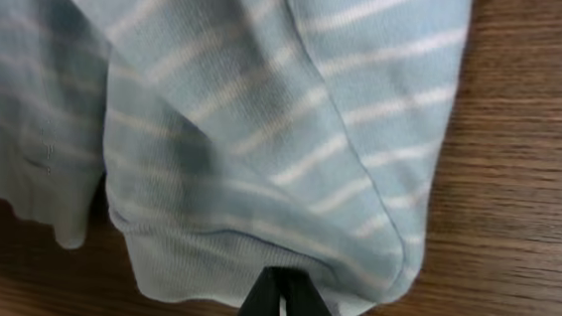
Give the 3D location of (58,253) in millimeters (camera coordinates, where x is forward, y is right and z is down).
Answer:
(131, -90, 39)

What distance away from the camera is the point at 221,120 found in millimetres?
76

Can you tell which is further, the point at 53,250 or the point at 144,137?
the point at 53,250

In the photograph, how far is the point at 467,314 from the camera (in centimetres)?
8.4

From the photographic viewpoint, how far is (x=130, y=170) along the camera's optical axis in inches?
3.55

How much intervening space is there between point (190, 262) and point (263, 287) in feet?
0.107

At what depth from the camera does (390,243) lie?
77mm

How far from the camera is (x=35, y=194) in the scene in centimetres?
11.4

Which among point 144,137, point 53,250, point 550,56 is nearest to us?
point 550,56

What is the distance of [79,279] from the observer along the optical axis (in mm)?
133

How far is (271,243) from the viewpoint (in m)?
0.090

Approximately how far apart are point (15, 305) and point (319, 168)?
174mm

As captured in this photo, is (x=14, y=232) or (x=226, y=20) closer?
(x=226, y=20)

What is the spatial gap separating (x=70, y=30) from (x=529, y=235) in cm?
12.7

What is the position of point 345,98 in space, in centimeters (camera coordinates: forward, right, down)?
(7.0, 1.4, -1.3)

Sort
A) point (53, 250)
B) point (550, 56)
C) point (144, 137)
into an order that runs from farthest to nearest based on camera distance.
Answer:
1. point (53, 250)
2. point (144, 137)
3. point (550, 56)

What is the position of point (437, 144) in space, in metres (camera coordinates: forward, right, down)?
(0.068, 0.033, -0.003)

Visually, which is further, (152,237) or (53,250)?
(53,250)

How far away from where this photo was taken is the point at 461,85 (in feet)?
0.214

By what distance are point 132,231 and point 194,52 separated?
0.194ft

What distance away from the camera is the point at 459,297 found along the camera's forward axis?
83mm

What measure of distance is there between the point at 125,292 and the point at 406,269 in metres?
0.106
